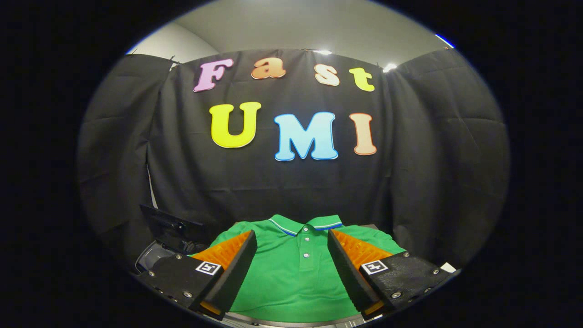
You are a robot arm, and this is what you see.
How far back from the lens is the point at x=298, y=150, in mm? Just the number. 792
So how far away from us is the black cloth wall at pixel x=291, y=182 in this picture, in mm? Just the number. 801
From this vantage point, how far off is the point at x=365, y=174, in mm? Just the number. 797
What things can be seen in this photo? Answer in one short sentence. There is a green collared shirt, a black curtain with colourful letters on it, and a gripper with two fingers.
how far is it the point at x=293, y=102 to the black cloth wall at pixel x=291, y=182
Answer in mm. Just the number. 523
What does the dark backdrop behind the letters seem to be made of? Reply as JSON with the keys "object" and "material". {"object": "dark backdrop", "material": "fabric"}
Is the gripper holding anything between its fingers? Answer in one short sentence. No, its fingers are apart and nothing is gripped between them, though a garment lies in front of them.
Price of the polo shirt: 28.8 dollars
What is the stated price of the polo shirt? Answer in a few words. 28.8 dollars
